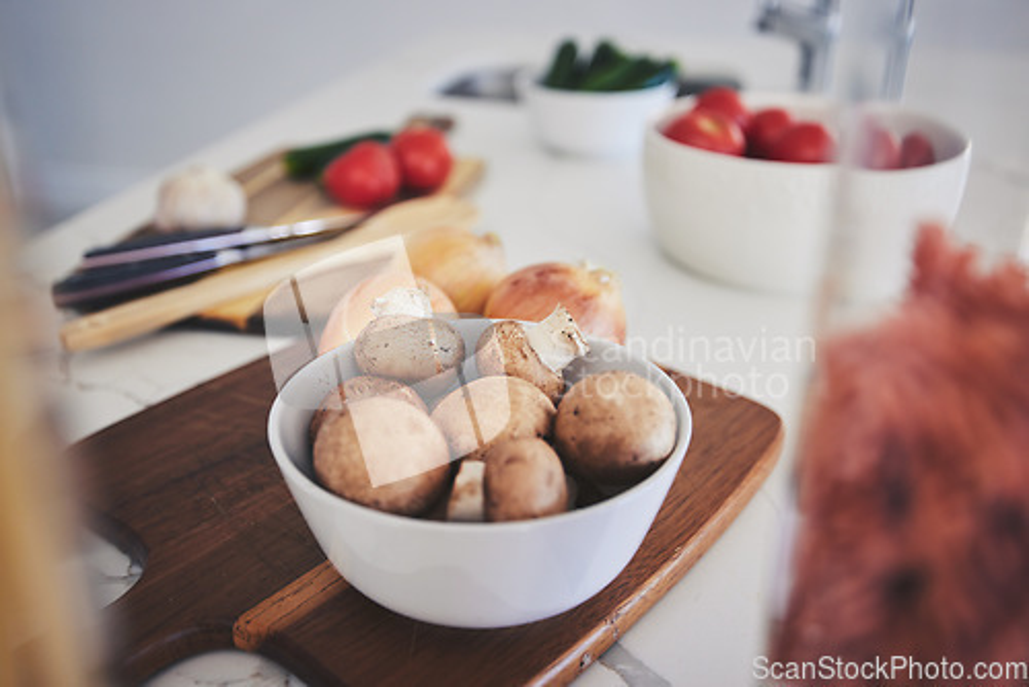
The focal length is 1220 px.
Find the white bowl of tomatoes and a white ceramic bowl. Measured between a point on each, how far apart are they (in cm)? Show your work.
White bowl of tomatoes: pixel (789, 188), depth ~ 75.7 cm
White ceramic bowl: pixel (470, 550), depth ~ 44.8 cm
Difference across the image ~ 25.5 cm
Depth difference = 75.7 - 44.8 = 30.9 cm
Distance = sqrt(difference across the image**2 + depth difference**2) = sqrt(25.5**2 + 30.9**2) = 40.1 cm
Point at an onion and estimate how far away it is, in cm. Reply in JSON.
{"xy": [562, 291], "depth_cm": 60.8}
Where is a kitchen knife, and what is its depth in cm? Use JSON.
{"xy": [213, 241], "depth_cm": 82.5}
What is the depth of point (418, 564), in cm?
45.8
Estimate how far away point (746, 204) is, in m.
0.776
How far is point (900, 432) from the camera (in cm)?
34.5
